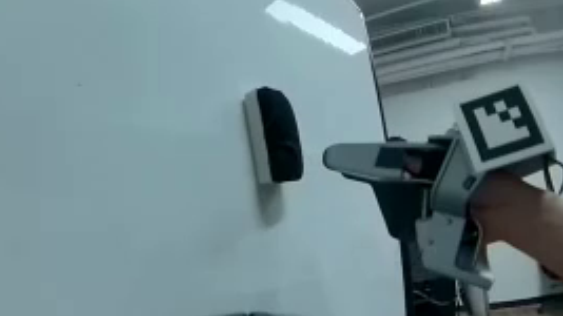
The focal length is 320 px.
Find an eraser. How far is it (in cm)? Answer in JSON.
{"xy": [277, 135], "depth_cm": 35.0}
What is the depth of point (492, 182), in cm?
21.8
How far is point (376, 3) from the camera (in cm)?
326.6
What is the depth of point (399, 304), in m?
0.633
